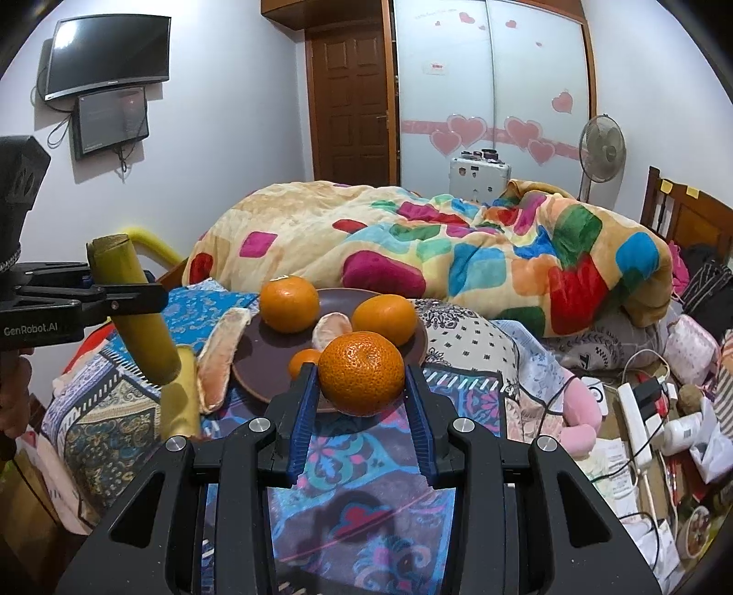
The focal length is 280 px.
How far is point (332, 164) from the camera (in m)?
2.589
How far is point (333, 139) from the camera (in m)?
2.434
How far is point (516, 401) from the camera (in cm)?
22.2
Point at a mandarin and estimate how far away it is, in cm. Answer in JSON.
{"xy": [360, 366], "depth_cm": 10.7}
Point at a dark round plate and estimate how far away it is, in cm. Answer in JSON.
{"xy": [263, 354], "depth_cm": 27.8}
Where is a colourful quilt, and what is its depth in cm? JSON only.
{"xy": [548, 261], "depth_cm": 48.8}
